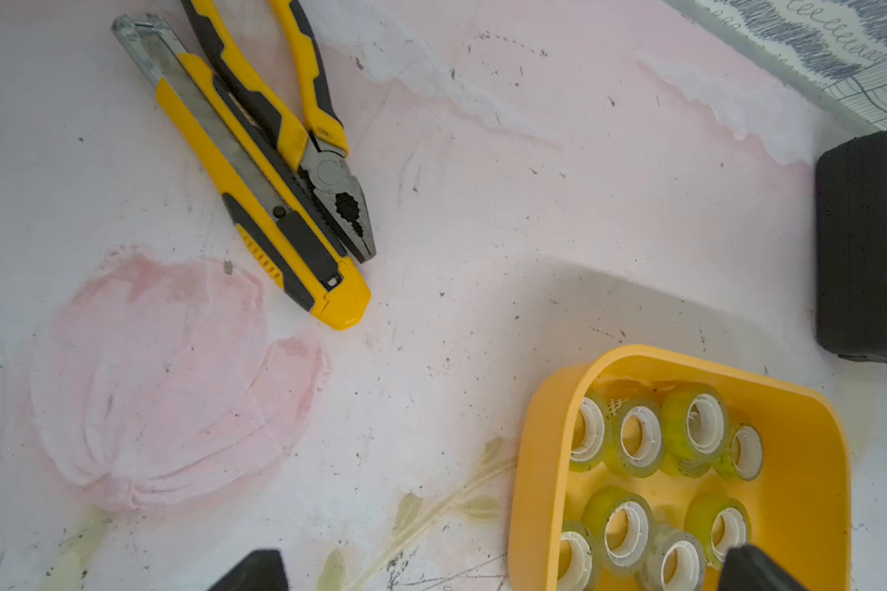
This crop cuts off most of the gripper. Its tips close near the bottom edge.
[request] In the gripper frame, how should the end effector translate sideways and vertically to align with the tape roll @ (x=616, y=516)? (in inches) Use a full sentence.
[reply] It's 2.9 inches to the right and 6.5 inches down in the gripper's frame.
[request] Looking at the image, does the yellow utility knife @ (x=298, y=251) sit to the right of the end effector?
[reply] no
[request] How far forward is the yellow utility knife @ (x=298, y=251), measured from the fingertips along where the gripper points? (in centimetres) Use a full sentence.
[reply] The gripper's remaining advance to be level with the yellow utility knife @ (x=298, y=251) is 14.6 centimetres.
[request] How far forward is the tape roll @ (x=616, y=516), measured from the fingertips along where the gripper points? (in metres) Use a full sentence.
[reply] Along the gripper's pointing direction, the tape roll @ (x=616, y=516) lies ahead of the fingertips by 0.156 metres.
